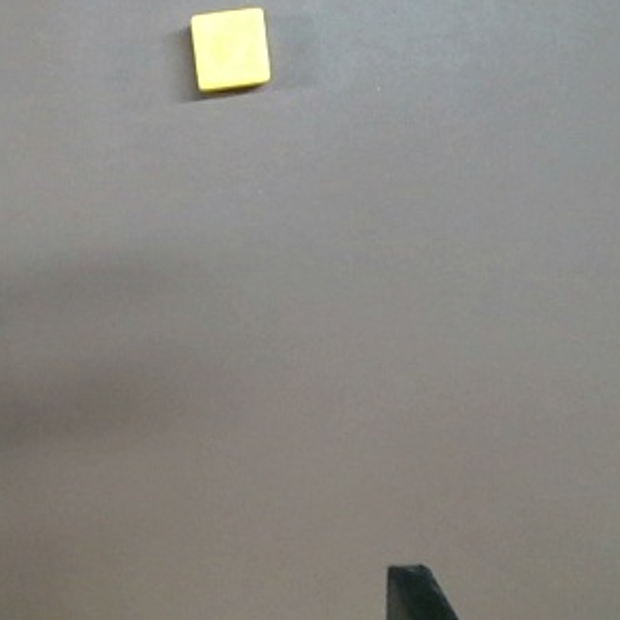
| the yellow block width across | 5.0 cm |
